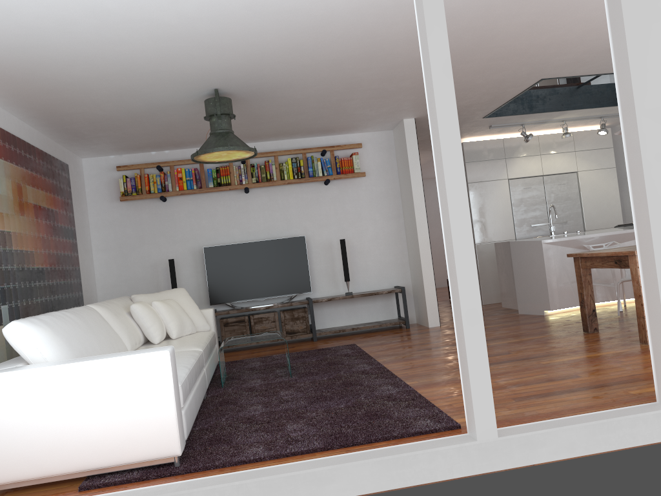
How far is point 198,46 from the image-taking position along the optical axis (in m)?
3.92

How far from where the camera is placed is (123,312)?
15.5 feet

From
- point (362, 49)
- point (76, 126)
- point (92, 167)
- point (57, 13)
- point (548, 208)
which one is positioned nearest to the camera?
point (57, 13)

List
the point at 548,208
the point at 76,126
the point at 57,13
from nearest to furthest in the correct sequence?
the point at 57,13
the point at 76,126
the point at 548,208

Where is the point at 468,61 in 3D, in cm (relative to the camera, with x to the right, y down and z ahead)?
(119, -162, 495)

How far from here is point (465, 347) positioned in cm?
227

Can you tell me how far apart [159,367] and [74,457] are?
1.89 feet

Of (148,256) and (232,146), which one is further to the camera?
(148,256)

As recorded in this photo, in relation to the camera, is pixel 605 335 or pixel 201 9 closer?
pixel 201 9

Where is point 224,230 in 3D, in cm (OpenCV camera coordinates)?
(-131, -21, 707)

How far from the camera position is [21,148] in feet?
16.4

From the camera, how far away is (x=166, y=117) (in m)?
5.56

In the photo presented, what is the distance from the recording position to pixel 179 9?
11.0ft

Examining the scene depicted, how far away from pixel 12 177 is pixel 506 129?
6.38 meters

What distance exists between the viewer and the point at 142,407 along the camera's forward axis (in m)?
2.81

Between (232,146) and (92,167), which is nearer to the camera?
(232,146)

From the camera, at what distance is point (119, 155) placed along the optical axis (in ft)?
22.8

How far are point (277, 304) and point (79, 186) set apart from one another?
8.79ft

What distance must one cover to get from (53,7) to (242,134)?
351 cm

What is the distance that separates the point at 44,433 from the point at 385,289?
5021 millimetres

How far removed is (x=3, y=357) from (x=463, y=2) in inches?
160

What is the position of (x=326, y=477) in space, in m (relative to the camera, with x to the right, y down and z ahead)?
(-0.01, 0.91, 2.27)

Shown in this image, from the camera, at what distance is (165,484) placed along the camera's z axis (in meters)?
2.19
